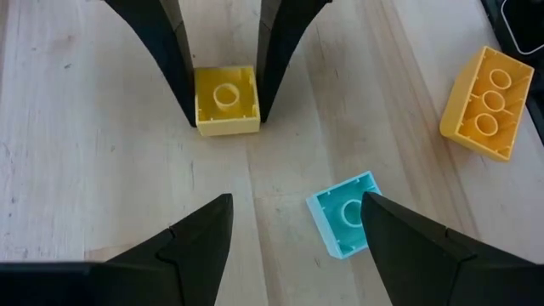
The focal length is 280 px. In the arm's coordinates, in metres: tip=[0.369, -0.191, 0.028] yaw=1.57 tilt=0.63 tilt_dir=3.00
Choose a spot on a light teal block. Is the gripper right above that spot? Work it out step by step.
Light teal block: pixel (345, 215)
Where the gripper would land: (285, 211)
Offset right in the image: about 0.026 m
Offset up in the image: about -0.003 m
Image right, in the arm's axes = (cos(yaw), sin(yaw)) = (cos(1.57), sin(1.57)) = (0.001, 1.000)
Image up, in the arm's axes = (-sin(yaw), cos(yaw)) = (-1.000, 0.001)
Move = offset right * image right + offset up * image up = 0.026 * (0.001, 1.000) + (-0.003) * (-1.000, 0.001) = (0.003, 0.026) m
New position = tip + move = (0.369, -0.191) + (0.003, 0.026) = (0.372, -0.165) m
Distance to move = sqrt(0.003^2 + 0.026^2) = 0.026 m
Lined up (within 0.02 m)? 0.026 >= 0.02, so no
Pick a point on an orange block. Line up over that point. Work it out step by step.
Orange block: pixel (485, 104)
Where the gripper would land: (285, 211)
Offset right in the image: about 0.110 m
Offset up in the image: about 0.057 m
Image right, in the arm's axes = (cos(yaw), sin(yaw)) = (cos(1.57), sin(1.57)) = (0.001, 1.000)
Image up, in the arm's axes = (-sin(yaw), cos(yaw)) = (-1.000, 0.001)
Move = offset right * image right + offset up * image up = 0.110 * (0.001, 1.000) + 0.057 * (-1.000, 0.001) = (-0.057, 0.110) m
New position = tip + move = (0.369, -0.191) + (-0.057, 0.110) = (0.312, -0.081) m
Distance to move = sqrt((-0.057)^2 + 0.110^2) = 0.124 m
Lined up before the move (within 0.02 m)? 0.124 >= 0.02, so no
